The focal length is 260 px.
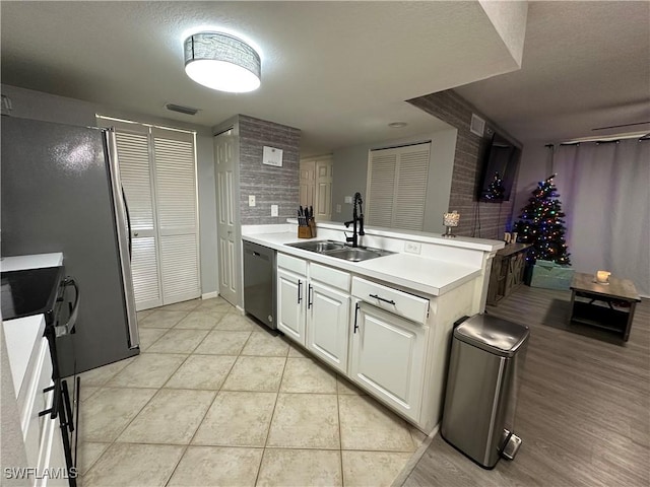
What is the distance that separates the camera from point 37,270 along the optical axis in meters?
1.41

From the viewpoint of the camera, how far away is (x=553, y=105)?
292cm

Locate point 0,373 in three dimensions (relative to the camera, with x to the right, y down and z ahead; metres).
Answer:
(-0.52, 0.21, 0.43)

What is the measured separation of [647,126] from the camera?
3592 mm

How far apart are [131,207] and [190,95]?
1331 millimetres

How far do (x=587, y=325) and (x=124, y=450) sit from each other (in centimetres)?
417

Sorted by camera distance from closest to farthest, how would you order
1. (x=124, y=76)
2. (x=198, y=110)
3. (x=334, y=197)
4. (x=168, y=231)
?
1. (x=124, y=76)
2. (x=198, y=110)
3. (x=168, y=231)
4. (x=334, y=197)

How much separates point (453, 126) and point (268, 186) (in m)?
2.12

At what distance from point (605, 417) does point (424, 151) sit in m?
2.84

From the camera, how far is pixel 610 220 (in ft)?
13.8

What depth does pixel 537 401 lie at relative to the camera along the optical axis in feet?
5.79

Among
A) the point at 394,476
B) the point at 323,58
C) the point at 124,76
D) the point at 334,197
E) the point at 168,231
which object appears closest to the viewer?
the point at 394,476

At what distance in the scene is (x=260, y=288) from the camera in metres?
2.55

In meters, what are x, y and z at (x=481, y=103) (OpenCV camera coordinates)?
(1.80, -1.60, 3.03)

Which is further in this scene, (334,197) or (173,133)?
(334,197)

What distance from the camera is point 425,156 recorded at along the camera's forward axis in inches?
130

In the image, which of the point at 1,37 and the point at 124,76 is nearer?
the point at 1,37

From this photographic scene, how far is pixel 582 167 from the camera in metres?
4.38

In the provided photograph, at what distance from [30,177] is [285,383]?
2.09 m

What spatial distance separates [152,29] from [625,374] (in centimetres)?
389

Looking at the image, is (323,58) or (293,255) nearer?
(323,58)

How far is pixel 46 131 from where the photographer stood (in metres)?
1.63

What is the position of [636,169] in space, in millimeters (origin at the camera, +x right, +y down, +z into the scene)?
(4674, -1105, 3963)
